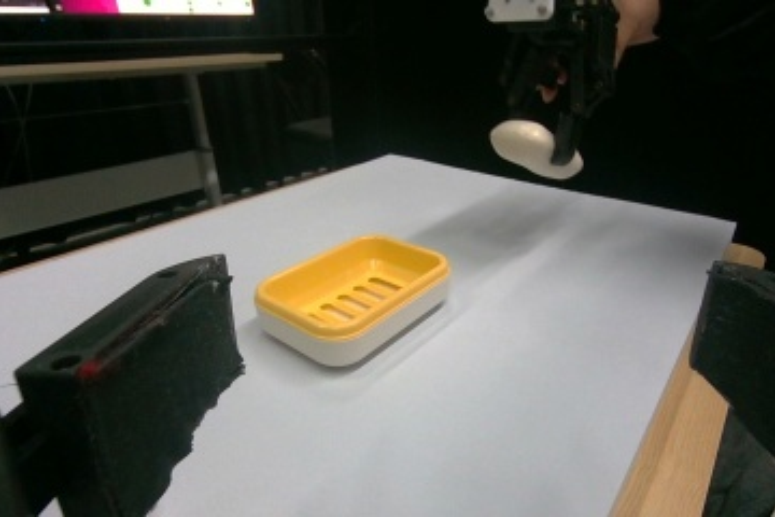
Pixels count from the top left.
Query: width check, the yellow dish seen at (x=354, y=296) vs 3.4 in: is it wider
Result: Yes.
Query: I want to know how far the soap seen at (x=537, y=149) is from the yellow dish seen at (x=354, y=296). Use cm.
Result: 18.5 cm or so.
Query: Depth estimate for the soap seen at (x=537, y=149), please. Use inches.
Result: 14.7 in.
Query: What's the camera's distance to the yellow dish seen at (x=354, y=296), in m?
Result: The depth is 0.364 m.
